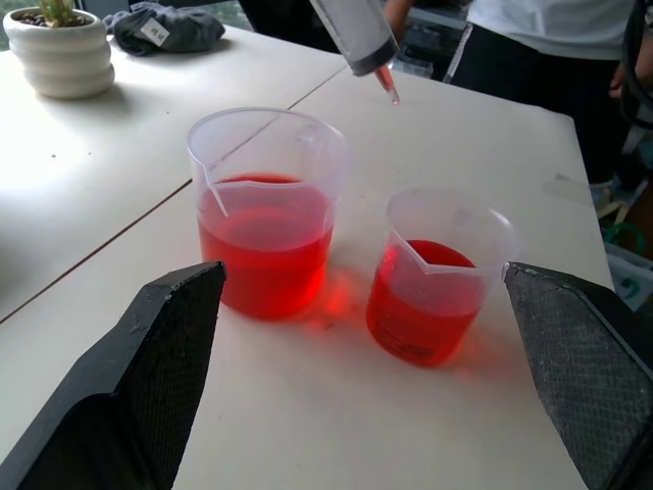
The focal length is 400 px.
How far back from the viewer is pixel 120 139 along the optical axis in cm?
40.7

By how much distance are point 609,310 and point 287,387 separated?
18.9 centimetres

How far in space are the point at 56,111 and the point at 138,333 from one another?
0.48 m

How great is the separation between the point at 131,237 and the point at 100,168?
0.11 meters

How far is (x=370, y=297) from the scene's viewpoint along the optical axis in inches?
10.08

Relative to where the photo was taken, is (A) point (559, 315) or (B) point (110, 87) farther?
(B) point (110, 87)

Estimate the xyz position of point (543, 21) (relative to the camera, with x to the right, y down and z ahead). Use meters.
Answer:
(0.428, -0.452, 0.785)

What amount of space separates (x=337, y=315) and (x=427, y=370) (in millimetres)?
67

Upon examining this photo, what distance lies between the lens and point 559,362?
0.08m

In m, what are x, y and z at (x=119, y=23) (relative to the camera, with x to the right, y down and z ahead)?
(-0.287, -0.314, 0.550)

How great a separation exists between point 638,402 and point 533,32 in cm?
94.2

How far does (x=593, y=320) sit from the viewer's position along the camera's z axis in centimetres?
6.8

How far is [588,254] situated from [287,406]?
31.5 cm

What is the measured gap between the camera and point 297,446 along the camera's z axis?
0.668ft

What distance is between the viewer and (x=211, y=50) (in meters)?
0.64

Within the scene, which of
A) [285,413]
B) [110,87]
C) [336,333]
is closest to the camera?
[285,413]

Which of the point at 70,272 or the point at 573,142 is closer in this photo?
the point at 70,272

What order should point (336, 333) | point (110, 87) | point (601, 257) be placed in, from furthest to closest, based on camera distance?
point (110, 87), point (601, 257), point (336, 333)

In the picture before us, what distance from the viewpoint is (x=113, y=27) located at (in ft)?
1.80

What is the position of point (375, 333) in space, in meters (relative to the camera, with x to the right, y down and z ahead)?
(0.031, 0.053, 0.257)

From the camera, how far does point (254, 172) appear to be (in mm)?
277

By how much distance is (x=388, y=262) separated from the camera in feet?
0.74

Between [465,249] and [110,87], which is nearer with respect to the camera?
[465,249]
